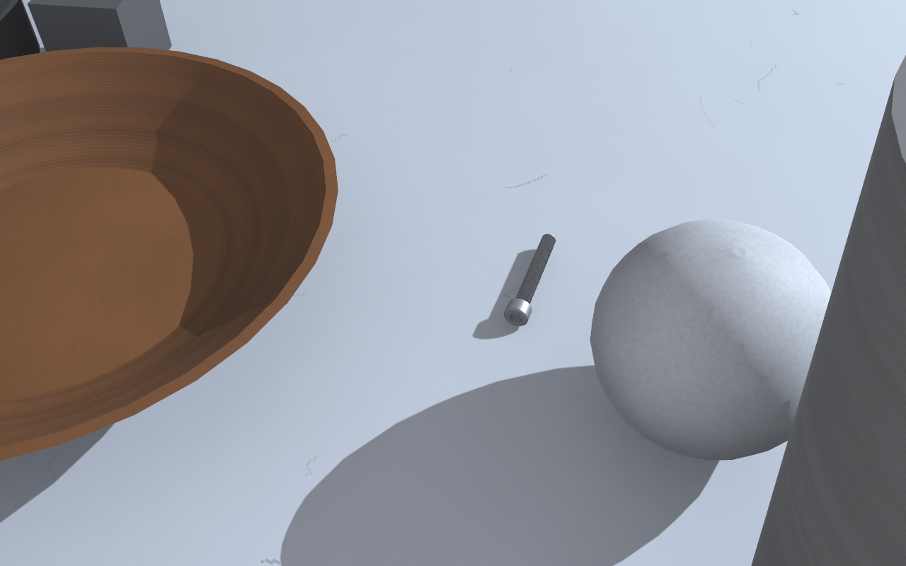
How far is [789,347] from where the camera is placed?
0.487 feet

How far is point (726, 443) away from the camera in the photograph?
156 mm

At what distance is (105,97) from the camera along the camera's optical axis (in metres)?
0.251

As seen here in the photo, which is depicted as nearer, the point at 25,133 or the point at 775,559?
the point at 775,559

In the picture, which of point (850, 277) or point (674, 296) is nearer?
point (850, 277)

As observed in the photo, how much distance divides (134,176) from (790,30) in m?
0.237

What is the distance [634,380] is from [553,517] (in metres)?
0.035

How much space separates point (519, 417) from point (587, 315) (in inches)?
1.43

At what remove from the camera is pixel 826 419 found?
0.094 m

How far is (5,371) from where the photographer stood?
0.632ft

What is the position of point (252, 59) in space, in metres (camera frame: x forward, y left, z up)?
(0.297, 0.071, 0.080)

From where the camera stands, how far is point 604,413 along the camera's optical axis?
189 mm

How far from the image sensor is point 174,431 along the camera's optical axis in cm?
18.6

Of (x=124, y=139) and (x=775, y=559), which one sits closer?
(x=775, y=559)

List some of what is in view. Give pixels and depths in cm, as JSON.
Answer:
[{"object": "bolt", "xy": [529, 284], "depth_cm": 21.1}]

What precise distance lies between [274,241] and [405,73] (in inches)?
4.20

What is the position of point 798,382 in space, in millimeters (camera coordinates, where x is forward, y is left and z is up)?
(150, -62, -18)

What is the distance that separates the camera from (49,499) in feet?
0.570
